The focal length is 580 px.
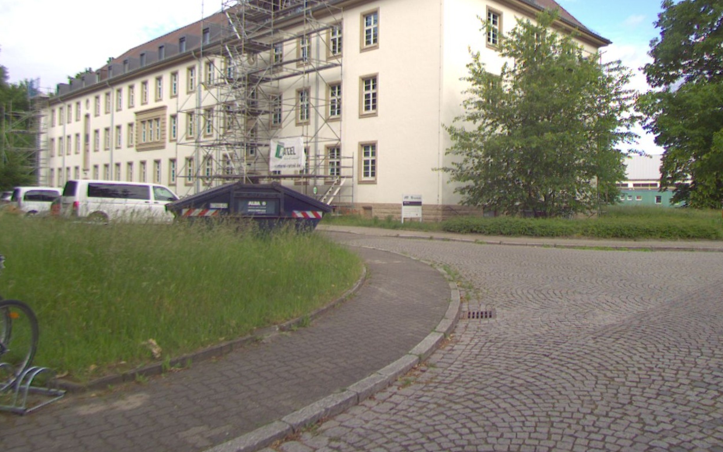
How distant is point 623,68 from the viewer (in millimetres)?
24247

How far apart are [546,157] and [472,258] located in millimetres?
9558

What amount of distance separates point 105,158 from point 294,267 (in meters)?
56.2

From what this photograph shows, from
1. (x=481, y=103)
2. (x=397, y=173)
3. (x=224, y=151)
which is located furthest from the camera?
(x=224, y=151)

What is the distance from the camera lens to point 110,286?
6.48 meters

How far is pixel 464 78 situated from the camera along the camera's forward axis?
28.3 metres

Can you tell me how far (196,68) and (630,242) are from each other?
120 feet

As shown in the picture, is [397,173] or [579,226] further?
[397,173]

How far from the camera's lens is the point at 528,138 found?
21877 millimetres

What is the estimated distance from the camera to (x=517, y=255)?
46.1 feet

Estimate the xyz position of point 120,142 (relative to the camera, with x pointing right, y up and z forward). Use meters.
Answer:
(-22.72, 7.69, 56.70)

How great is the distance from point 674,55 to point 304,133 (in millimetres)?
23783

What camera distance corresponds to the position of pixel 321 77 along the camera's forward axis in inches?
1340

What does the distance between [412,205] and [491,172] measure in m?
4.18

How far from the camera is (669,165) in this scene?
6081 cm

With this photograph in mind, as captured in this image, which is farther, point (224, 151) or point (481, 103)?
point (224, 151)

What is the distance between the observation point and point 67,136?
68.8 metres

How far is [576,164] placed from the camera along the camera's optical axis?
2514cm

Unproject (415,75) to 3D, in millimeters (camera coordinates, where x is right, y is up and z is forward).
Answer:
(2722, 7216, 28452)

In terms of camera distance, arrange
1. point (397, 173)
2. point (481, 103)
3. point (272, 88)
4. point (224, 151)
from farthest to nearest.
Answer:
point (224, 151) > point (272, 88) > point (397, 173) > point (481, 103)

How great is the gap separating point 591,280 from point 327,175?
24.9 m

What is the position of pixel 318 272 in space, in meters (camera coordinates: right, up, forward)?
(-0.67, -0.70, 9.35)

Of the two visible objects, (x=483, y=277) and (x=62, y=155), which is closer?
(x=483, y=277)
